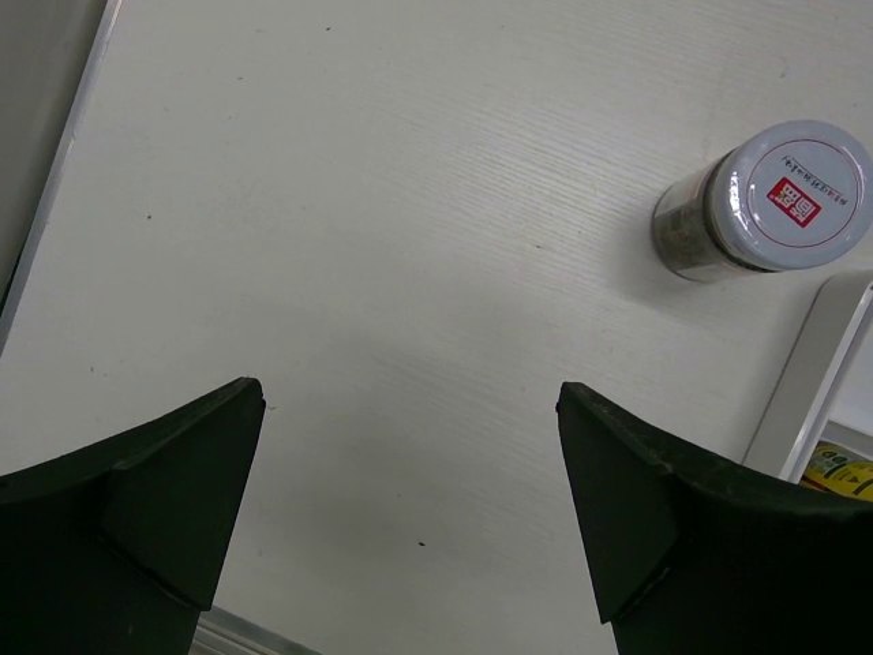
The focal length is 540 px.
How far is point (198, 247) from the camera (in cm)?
34.1
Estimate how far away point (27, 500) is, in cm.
6.7
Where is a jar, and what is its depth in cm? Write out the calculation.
Location: (783, 204)
Opposite edges: (754, 137), (771, 272)
Size in the image = sqrt((771 - 754)^2 + (272 - 137)^2) = 136 px
Actual size: about 5.7 cm
Depth = focal length * actual size / size in the image = 540 * 5.7 / 136 = 22.6 cm
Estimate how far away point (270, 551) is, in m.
0.345
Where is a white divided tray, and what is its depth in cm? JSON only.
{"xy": [823, 396], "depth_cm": 27.0}
